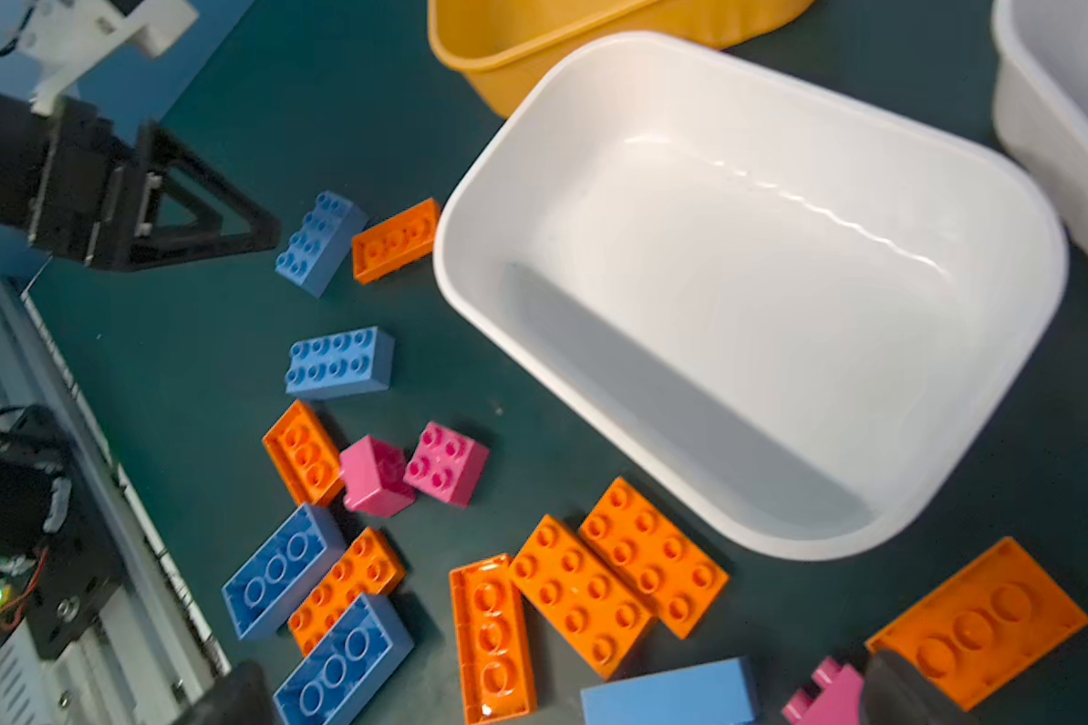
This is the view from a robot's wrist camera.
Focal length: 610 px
What's the depth to the blue lego @ 289,563, in metres? Roughly is fine. Just the number.
0.33
Estimate the camera's range to the blue brick @ 338,677. Use metres. Roughly is fine. Just the number.
0.30
how far apart the blue lego @ 289,563 and the blue brick @ 338,677
Use metres. Roughly is fine. Just the number.
0.06
wondering how long the blue lego @ 289,563 is
Use metres. Roughly is fine. Just the number.
0.07
